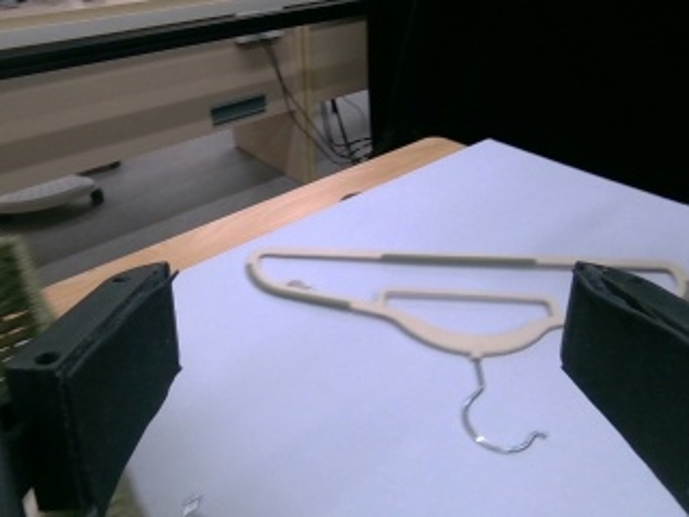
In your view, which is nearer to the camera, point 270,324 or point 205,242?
point 270,324

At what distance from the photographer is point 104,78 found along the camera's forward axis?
4.186ft

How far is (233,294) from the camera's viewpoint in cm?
43.0

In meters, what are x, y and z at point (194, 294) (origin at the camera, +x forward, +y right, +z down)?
(0.431, -0.140, 0.033)

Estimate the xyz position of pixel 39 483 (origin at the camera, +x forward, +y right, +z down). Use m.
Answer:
(0.062, -0.042, 0.031)

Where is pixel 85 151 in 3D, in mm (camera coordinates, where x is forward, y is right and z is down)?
(1328, -761, -313)

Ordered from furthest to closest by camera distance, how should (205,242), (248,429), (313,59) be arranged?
(313,59) > (205,242) > (248,429)

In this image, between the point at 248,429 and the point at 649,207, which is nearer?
the point at 248,429

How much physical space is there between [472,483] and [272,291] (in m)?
0.230

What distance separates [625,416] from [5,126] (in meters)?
1.484

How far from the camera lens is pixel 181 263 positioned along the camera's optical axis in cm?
50.4

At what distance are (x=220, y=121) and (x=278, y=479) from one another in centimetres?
146.8

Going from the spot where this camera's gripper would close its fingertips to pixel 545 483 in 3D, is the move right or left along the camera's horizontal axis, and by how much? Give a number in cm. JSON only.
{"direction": "right", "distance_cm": 11.8}

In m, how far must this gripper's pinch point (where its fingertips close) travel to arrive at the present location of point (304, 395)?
0.245

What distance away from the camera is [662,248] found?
484mm

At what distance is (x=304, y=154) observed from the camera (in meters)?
1.857

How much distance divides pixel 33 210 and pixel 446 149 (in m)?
1.562

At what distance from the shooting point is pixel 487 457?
30.1cm

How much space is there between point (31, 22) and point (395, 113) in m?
1.037

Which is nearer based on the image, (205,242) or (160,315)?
(160,315)

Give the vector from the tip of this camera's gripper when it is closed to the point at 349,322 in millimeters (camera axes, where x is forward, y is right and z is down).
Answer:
(287, 0, 47)

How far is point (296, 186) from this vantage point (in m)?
1.911

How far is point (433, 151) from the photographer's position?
0.731m

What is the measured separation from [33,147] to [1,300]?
1170 millimetres

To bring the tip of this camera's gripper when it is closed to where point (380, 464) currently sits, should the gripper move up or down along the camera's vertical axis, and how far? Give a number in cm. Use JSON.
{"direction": "down", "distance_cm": 12.3}

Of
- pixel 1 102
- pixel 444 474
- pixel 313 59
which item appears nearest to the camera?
pixel 444 474

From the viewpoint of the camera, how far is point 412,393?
34.2 cm
